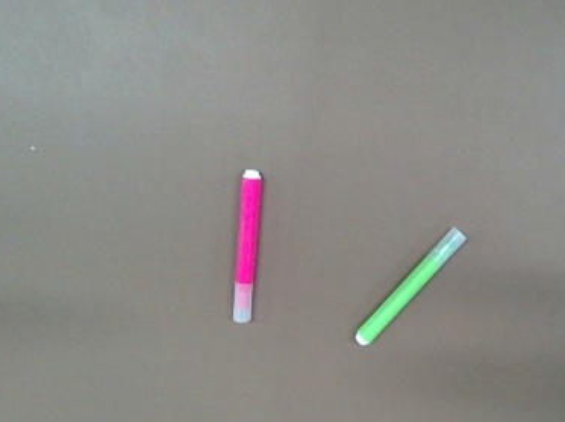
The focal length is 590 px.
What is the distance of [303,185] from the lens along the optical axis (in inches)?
19.91

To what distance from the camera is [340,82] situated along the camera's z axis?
1.614ft

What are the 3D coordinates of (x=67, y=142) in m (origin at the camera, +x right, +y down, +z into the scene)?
(-0.178, -0.056, 0.522)

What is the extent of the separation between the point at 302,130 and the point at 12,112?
0.240 meters

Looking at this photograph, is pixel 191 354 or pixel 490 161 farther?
pixel 191 354

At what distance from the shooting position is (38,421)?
558mm

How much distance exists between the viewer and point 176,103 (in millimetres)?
508

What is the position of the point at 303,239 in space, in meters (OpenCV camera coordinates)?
(0.019, 0.026, 0.512)

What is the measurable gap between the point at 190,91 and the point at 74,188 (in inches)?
5.11

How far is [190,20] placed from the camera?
19.61 inches

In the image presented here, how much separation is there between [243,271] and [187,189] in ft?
0.276

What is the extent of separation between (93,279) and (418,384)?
30.7cm

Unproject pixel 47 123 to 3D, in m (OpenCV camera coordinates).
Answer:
(-0.193, -0.071, 0.521)

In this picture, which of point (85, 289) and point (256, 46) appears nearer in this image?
point (256, 46)

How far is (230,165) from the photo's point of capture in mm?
510

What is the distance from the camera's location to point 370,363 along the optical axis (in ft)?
1.707

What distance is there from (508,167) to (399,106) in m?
0.106

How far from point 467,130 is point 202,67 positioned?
0.225 metres

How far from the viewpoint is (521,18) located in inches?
18.55

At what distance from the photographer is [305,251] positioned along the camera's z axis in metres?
0.513

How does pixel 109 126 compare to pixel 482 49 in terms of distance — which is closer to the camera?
pixel 482 49
